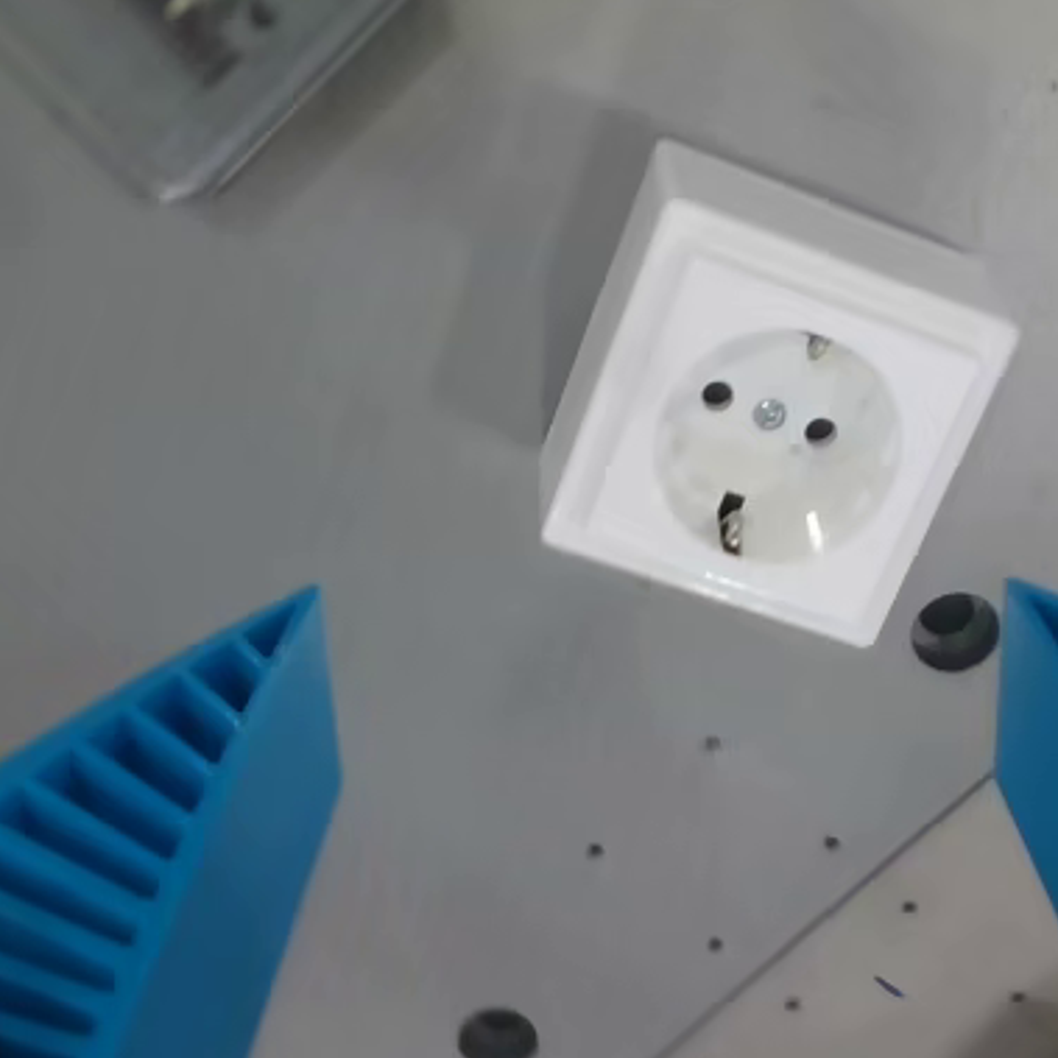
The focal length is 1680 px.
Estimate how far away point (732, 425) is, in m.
0.291
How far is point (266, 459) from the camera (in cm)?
32.4
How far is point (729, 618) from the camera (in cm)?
34.3
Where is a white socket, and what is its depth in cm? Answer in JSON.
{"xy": [791, 364], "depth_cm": 28.3}
